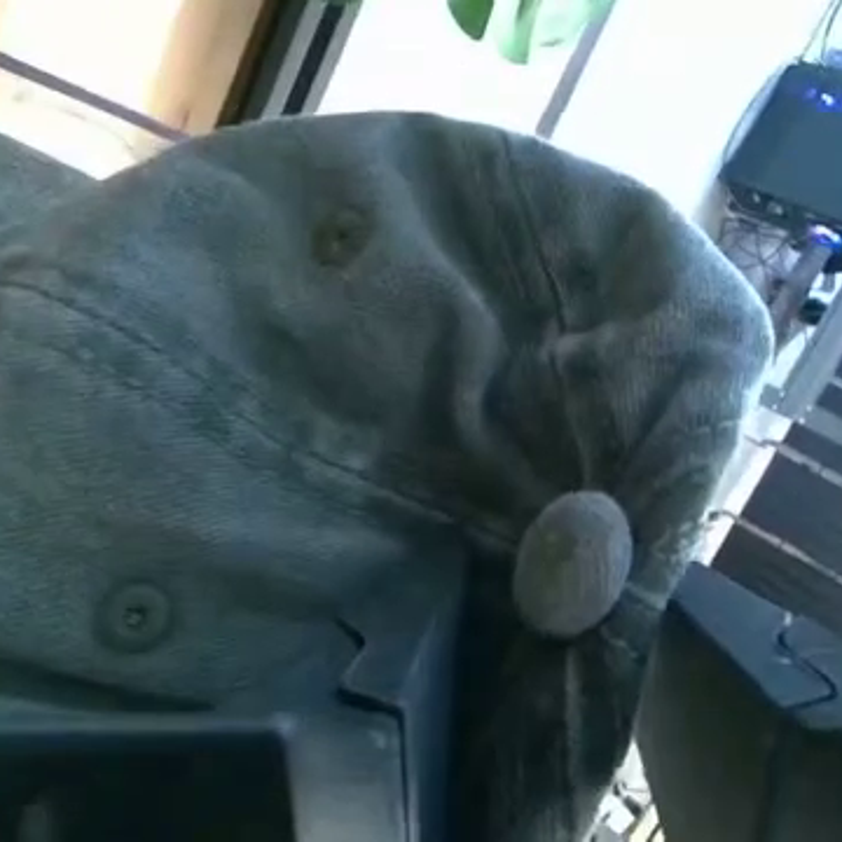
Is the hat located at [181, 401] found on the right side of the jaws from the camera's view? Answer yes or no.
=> no
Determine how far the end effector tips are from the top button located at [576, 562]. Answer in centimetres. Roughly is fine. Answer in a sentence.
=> Distance from the claw tips to the top button located at [576, 562] is estimated at 3 cm.
